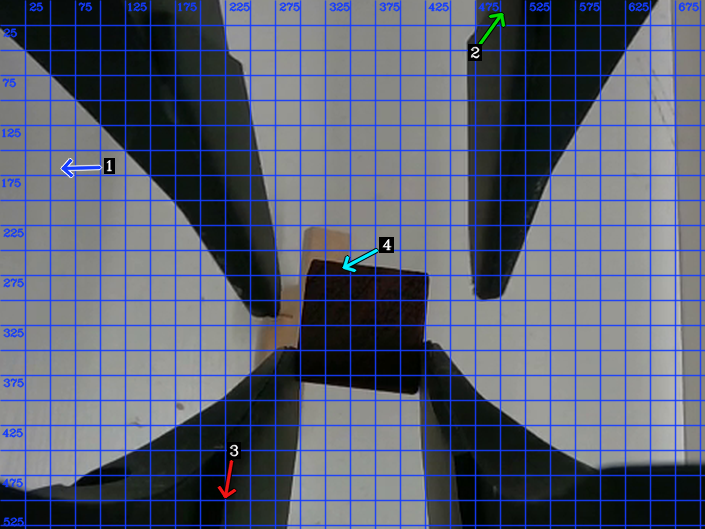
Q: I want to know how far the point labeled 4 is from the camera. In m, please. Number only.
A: 0.148
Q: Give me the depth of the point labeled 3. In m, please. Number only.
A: 0.079
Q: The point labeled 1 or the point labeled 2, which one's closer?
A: point labeled 2
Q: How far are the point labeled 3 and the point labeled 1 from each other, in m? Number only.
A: 0.351
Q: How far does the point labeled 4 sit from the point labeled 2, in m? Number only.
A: 0.070
